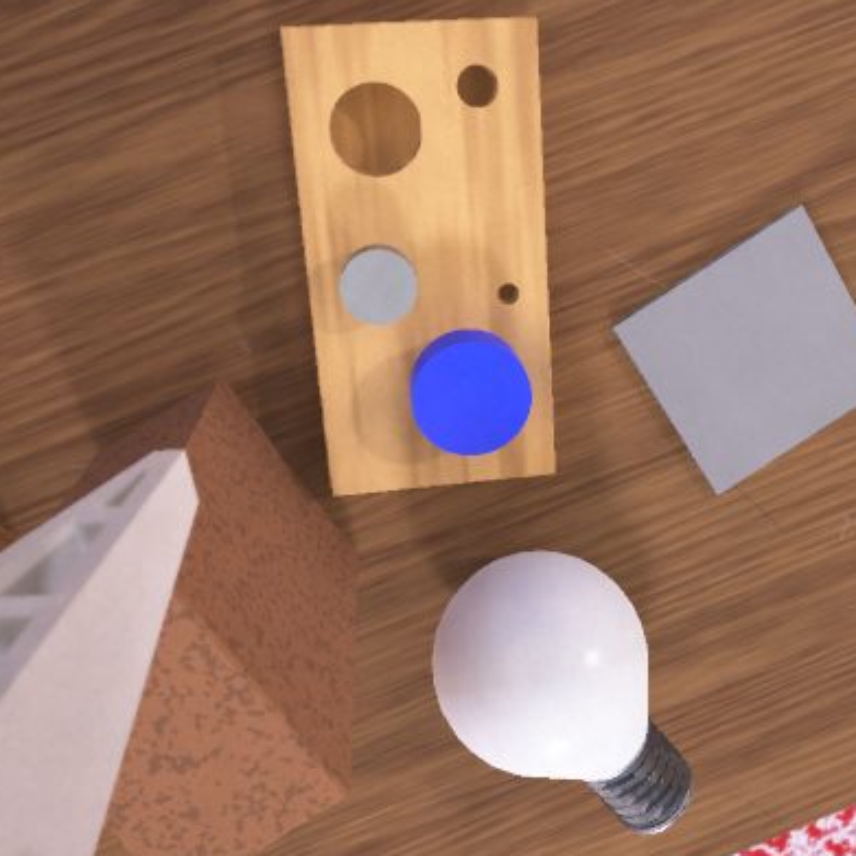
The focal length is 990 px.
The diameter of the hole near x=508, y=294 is 6 mm.
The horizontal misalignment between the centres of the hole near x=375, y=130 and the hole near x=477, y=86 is 27 mm.
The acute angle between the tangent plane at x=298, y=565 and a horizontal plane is 90 degrees.
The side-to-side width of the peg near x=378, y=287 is 19 mm.
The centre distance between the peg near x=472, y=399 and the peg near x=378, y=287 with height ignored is 36 mm.
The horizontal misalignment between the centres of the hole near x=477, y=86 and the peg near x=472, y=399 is 77 mm.
